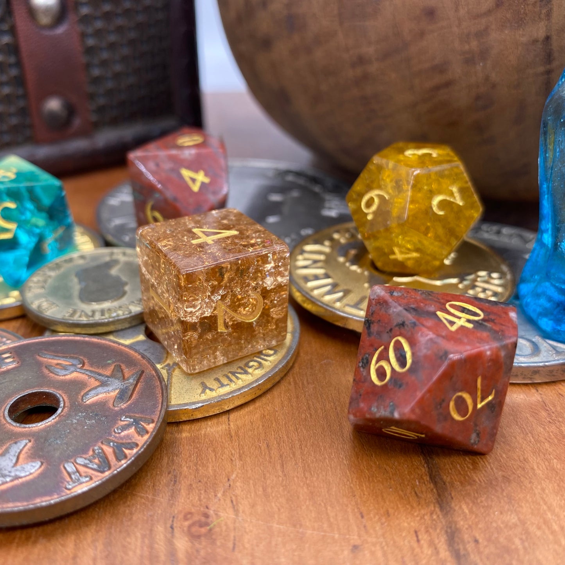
<question>Quick one: depth of the surface at (341, 44)? A rough figure will do.</question>
<answer>approx. 13 cm</answer>
<question>Quick one: depth of the silver metal coin near (255, 198)? A rough figure will do.</question>
<answer>approx. 16 cm</answer>
<question>Quick one: depth of the brass coin near (217, 378)? A rough figure will do.</question>
<answer>approx. 11 cm</answer>
